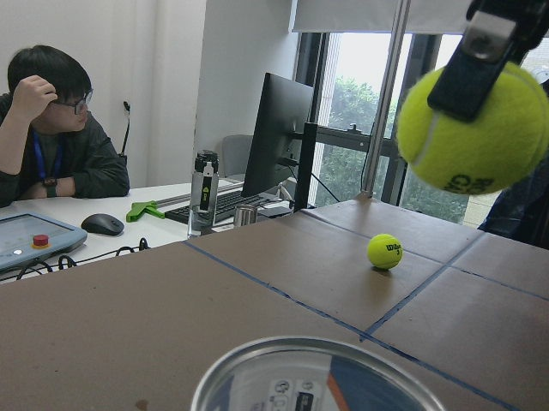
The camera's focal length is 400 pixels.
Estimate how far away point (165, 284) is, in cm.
60.4
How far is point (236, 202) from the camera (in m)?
1.414
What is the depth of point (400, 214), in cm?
123.5
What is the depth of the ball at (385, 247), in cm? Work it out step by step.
True span ≈ 6.7 cm
Opposite edges: (385, 234), (385, 269)
Apparent span = 269 − 234 = 35 px
Depth = focal length × true span / apparent span = 400 × 6.7 / 35 = 76.6 cm
